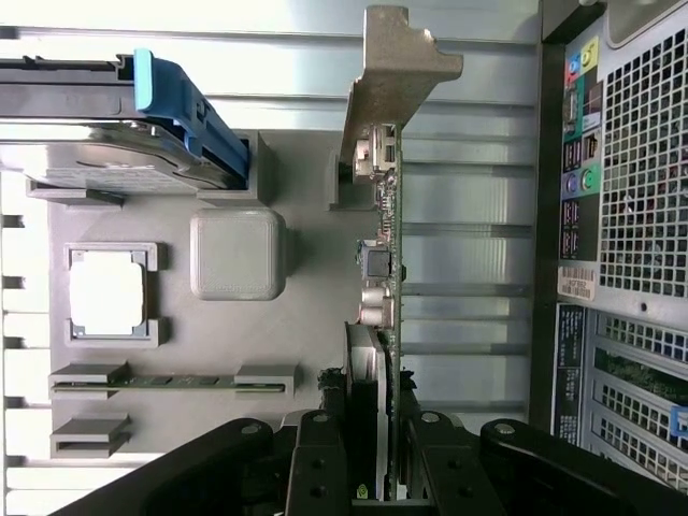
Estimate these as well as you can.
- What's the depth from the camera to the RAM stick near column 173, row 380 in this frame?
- 10.3 in
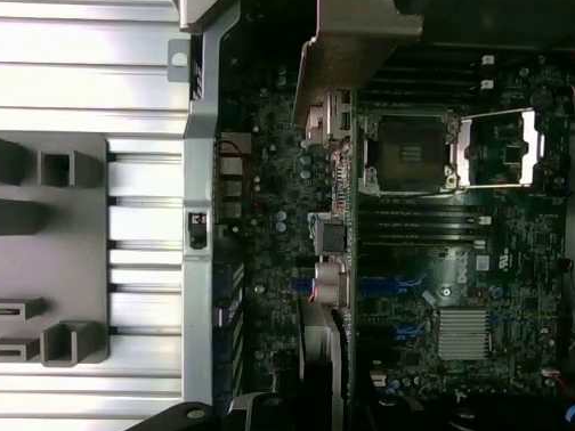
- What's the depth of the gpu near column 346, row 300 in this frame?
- 5.4 in
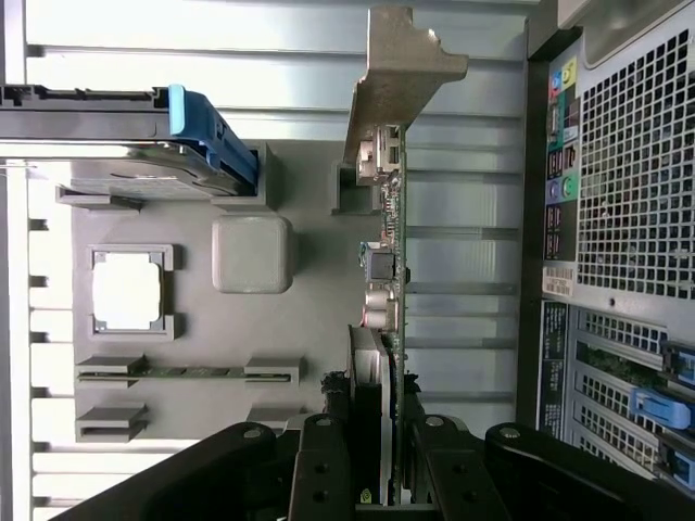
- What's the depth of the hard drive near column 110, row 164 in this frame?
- 6.3 in
